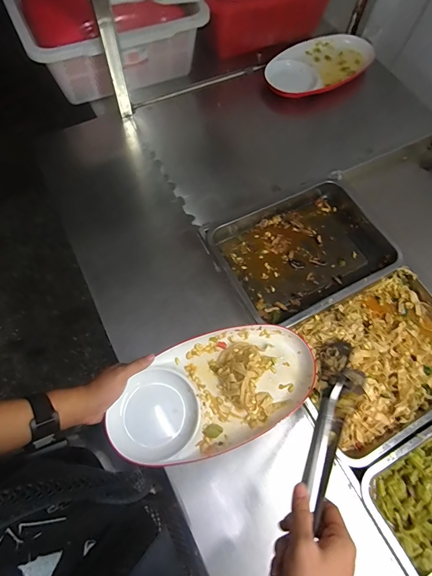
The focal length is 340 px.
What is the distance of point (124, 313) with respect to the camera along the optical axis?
629 mm

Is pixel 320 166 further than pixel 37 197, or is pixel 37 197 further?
pixel 37 197

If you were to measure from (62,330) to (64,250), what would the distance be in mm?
387

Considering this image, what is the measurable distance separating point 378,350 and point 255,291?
25.4 centimetres

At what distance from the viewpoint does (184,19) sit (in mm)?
800

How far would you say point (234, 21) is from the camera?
2.955 ft

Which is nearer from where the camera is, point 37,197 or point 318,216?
point 318,216

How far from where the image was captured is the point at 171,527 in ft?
1.32

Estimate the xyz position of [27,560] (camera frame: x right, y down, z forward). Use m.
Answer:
(-0.154, 0.223, 0.274)

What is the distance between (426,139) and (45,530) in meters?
1.13

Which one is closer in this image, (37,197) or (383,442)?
(383,442)

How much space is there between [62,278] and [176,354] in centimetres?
113.2

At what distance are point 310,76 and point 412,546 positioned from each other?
1071mm

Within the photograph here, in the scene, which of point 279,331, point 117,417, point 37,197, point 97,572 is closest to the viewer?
point 97,572

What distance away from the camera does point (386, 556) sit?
1.666 feet

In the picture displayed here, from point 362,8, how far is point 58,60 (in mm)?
887

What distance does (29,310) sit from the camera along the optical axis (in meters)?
1.41

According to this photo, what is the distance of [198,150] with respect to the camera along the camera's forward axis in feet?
2.90

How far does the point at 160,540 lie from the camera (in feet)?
1.19

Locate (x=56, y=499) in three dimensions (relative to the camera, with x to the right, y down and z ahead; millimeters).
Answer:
(-149, 199, 314)

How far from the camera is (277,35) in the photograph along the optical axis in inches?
38.51

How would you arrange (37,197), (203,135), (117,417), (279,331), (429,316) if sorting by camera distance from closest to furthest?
(117,417) < (279,331) < (429,316) < (203,135) < (37,197)

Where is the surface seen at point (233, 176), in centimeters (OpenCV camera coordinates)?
(4.2, -27.3, 81.6)
